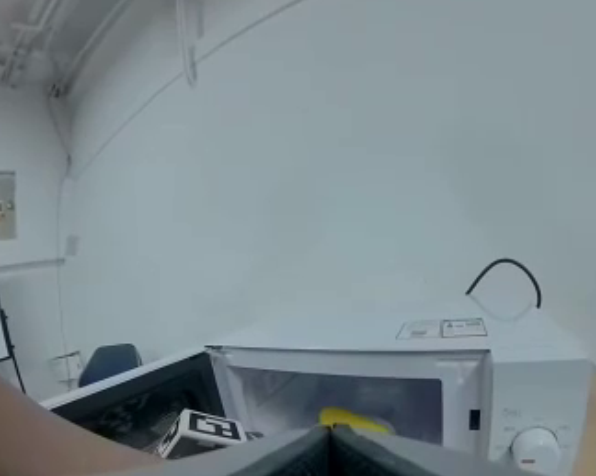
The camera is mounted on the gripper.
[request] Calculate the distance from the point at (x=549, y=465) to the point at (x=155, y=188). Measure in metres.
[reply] I get 1.519 metres.
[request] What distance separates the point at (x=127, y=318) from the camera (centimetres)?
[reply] Estimated at 144.0 centimetres.
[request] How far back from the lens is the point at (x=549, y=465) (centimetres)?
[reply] I'd estimate 11.0 centimetres.
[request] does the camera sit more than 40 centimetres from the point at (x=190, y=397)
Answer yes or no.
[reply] No
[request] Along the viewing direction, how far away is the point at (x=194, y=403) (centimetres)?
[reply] 29.7 centimetres from the camera.
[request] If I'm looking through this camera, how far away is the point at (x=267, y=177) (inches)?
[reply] About 37.5 inches.
